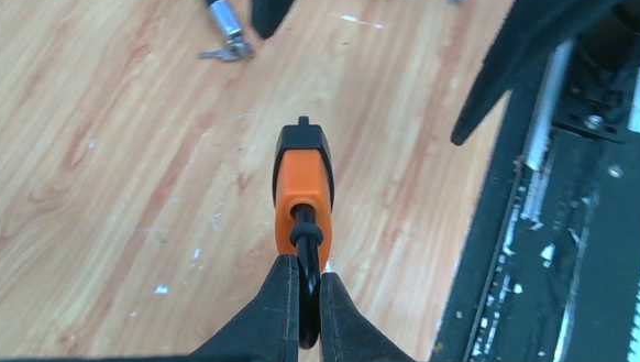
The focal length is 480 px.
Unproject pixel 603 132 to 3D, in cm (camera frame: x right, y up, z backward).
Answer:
(26.7, 4.5, -45.0)

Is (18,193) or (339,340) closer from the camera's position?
(339,340)

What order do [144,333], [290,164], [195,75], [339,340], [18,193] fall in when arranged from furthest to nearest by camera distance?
[195,75]
[18,193]
[144,333]
[290,164]
[339,340]

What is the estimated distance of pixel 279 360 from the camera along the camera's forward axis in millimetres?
77

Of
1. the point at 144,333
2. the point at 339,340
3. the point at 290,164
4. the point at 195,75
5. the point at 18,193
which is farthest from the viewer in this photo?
the point at 195,75

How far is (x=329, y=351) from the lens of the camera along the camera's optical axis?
8.3cm

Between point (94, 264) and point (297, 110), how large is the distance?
22.9 cm

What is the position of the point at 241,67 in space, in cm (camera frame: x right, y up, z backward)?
(-7.9, 11.2, -48.4)

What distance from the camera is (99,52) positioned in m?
0.490

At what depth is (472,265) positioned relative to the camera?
1.325ft

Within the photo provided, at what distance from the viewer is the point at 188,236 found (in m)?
0.408

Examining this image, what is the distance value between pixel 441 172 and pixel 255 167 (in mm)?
170

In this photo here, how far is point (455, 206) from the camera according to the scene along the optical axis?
424 mm

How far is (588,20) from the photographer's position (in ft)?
0.514

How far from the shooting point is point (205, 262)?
39.9cm

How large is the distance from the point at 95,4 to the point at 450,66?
378mm

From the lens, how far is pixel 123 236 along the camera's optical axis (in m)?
0.408

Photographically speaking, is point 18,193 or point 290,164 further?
point 18,193

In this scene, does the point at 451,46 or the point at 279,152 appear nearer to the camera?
the point at 279,152

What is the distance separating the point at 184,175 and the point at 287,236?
29.9 centimetres

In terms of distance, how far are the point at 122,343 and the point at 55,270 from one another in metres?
0.089

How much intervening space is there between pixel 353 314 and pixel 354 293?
0.298m

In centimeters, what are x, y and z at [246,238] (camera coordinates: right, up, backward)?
(-6.3, -5.0, -40.8)
